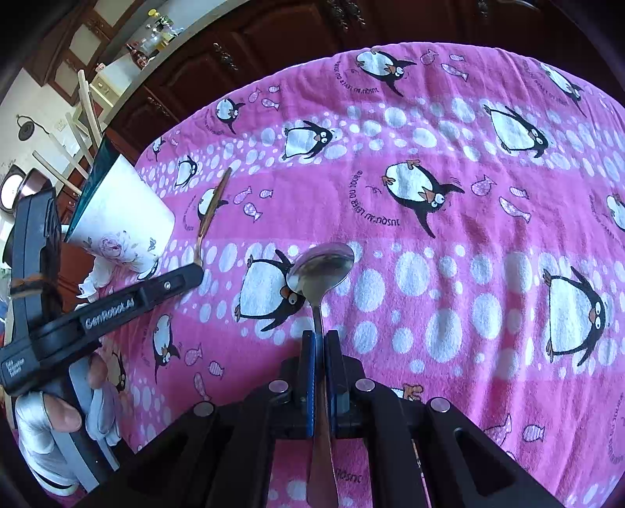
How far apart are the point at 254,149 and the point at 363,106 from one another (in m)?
0.122

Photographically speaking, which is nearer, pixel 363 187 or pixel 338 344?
pixel 338 344

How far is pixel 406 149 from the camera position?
0.150 m

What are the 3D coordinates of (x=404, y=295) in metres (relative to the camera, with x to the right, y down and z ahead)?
(0.045, 0.009, 0.115)

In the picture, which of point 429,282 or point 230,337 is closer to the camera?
point 429,282

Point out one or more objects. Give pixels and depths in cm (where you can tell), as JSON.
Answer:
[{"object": "fork", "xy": [211, 211], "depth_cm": 21.4}, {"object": "crumpled white tissue", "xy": [98, 274]}, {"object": "steel spoon", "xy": [324, 270], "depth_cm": 13.5}]

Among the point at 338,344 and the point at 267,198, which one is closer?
the point at 338,344

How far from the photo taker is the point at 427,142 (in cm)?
14.4

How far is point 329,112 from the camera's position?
0.191 metres

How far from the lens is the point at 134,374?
17.8 centimetres

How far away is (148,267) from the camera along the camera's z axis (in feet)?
0.774

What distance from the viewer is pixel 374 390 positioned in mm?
74

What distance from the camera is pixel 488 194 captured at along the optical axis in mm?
114

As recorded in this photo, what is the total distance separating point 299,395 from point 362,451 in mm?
52

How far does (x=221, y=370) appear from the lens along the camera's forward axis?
14.1 centimetres

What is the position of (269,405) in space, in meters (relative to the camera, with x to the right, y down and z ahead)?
(-0.015, 0.042, 0.070)

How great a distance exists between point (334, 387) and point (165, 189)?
36.4cm

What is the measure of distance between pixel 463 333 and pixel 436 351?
1.6 cm
